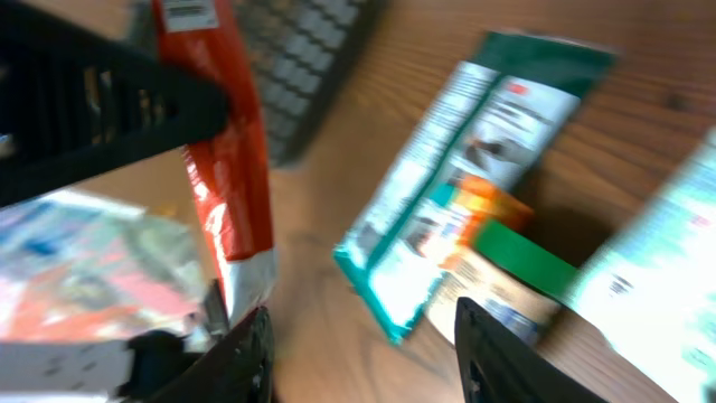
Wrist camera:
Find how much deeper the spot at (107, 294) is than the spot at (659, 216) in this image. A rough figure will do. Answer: Around 750 mm
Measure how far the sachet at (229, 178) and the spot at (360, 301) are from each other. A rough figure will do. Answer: Around 298 mm
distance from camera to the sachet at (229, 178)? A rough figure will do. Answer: Around 124 mm
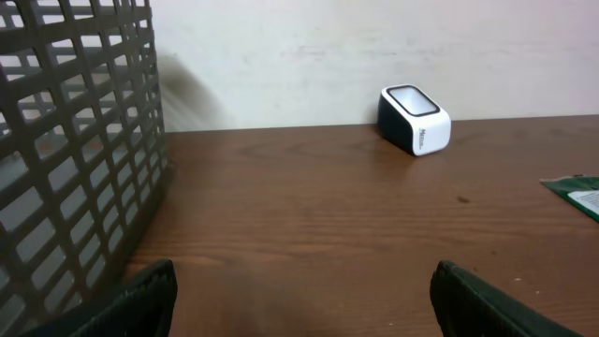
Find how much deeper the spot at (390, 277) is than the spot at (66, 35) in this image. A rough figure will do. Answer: Around 108 mm
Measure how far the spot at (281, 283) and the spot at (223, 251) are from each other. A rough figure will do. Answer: Around 77 mm
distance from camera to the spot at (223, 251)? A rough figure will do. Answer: Around 330 mm
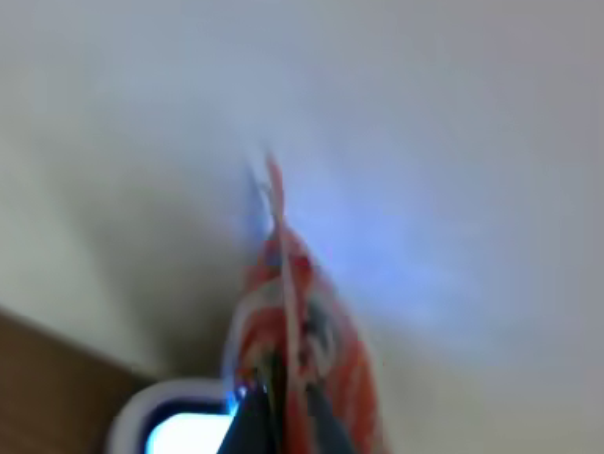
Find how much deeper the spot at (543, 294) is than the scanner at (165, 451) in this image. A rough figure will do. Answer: Around 27 mm
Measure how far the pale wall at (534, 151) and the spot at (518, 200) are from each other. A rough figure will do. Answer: Around 19 mm
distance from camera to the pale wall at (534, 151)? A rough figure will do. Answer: Around 168 mm
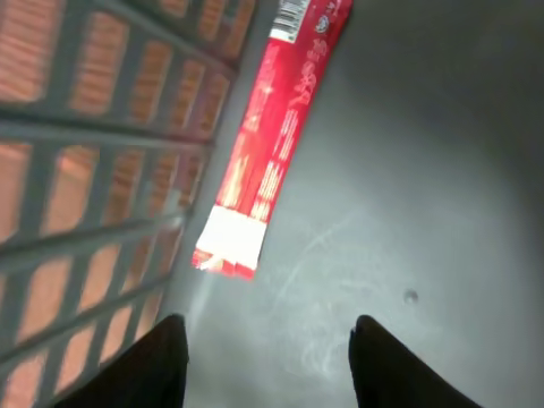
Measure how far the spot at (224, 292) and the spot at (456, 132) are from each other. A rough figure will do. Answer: Around 137 mm
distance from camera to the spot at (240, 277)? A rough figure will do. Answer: Around 193 mm
